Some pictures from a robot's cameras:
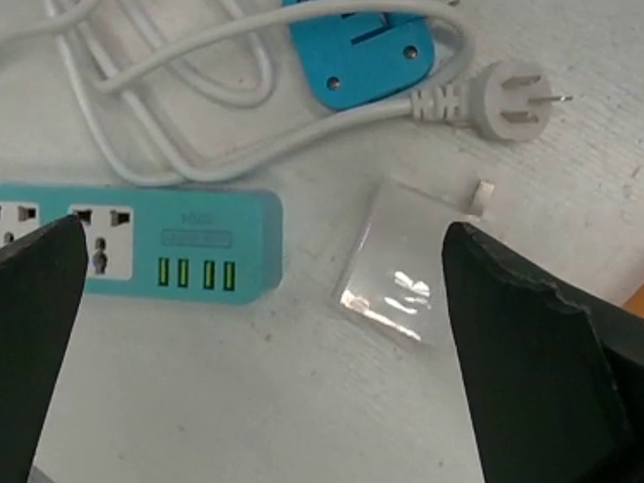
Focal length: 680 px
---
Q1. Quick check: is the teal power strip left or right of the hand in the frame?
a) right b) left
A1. b

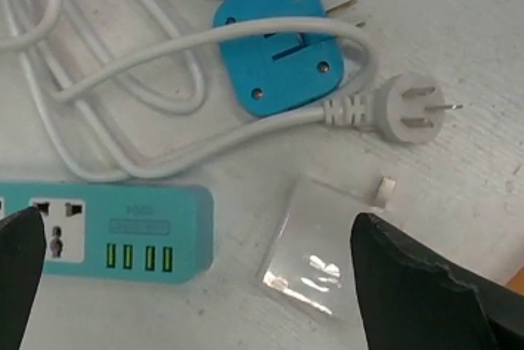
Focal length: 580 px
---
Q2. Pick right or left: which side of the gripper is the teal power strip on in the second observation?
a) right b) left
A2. b

